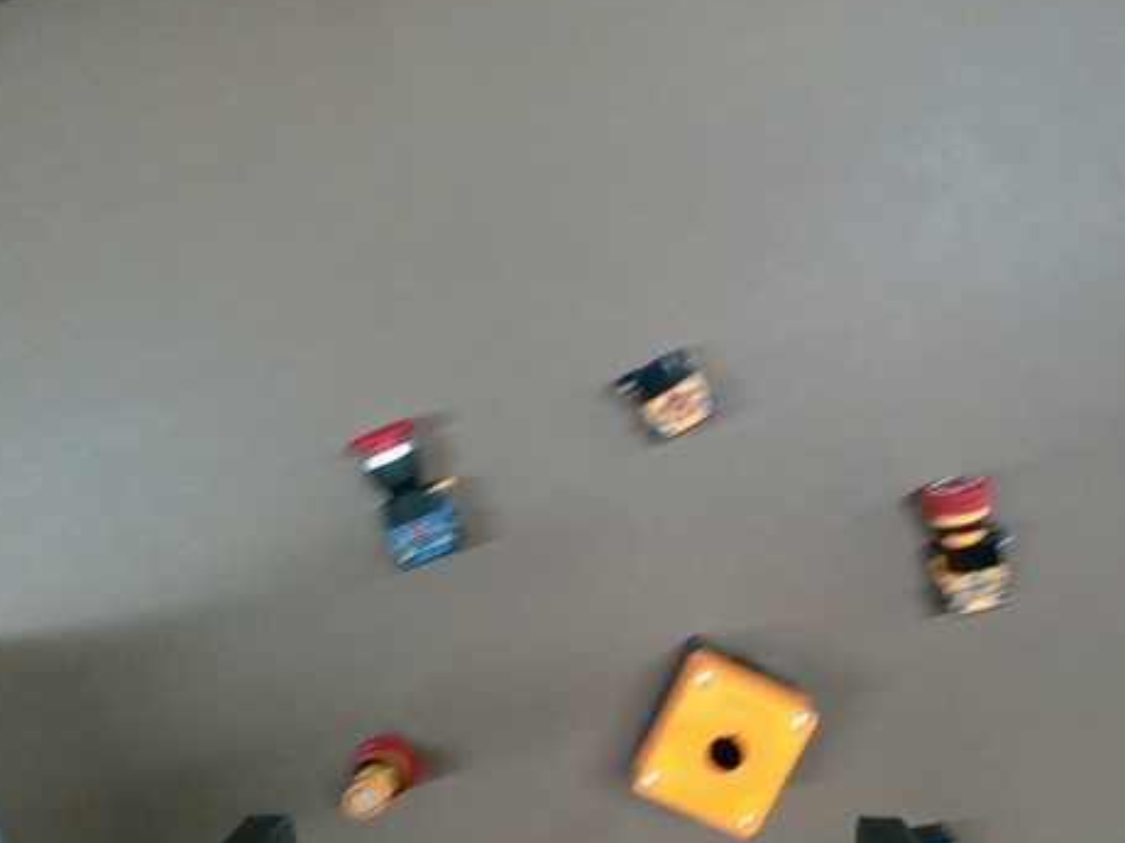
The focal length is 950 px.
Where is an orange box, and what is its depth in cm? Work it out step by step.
Location: (732, 729)
Edge pixels: (690, 813), (760, 674)
Size in pixels = √((760 − 690)² + (813 − 674)²) = 156 px
Real size ≈ 8.5 cm
Distance = focal length × real size / size in pixels = 950 × 8.5 / 156 = 51.8 cm
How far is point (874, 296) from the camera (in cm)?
53.3
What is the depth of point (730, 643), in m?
0.566
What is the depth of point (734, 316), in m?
0.532
